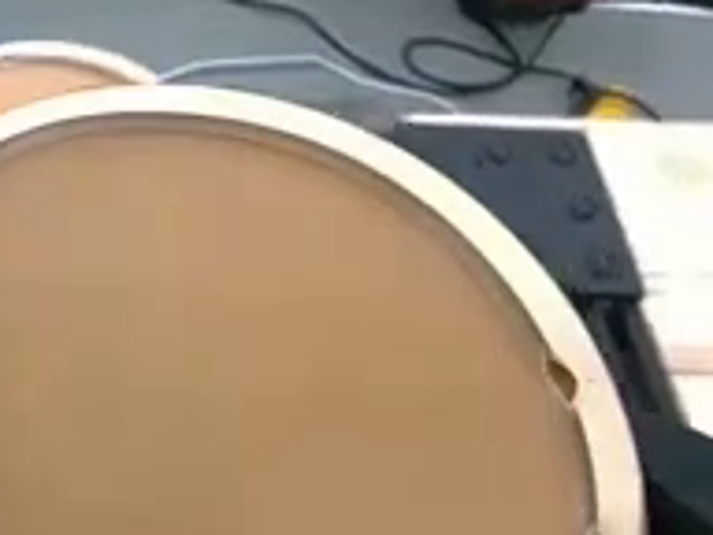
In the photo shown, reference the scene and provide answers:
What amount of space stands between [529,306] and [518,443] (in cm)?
1.0

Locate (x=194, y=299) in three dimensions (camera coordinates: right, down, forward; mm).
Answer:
(-12, 2, 87)

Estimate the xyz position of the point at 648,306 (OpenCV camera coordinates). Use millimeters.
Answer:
(83, 11, 394)

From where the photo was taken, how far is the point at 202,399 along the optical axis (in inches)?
3.34

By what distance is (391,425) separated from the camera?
0.087 meters

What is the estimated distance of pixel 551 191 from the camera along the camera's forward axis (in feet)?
1.245

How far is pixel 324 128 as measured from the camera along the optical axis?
9.5cm

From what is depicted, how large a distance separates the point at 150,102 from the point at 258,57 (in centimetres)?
158.4

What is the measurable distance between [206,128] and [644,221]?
338mm

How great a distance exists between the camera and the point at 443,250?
93 mm

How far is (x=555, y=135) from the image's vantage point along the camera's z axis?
1.295 feet

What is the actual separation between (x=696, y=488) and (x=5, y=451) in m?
0.045

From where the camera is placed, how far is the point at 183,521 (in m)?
0.081

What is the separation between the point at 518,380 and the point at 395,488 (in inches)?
0.46

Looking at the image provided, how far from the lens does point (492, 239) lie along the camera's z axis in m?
0.094

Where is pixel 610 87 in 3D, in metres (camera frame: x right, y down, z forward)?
(0.333, -0.249, 1.782)

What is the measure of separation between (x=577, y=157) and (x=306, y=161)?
30.4 cm

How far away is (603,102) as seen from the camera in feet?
5.752
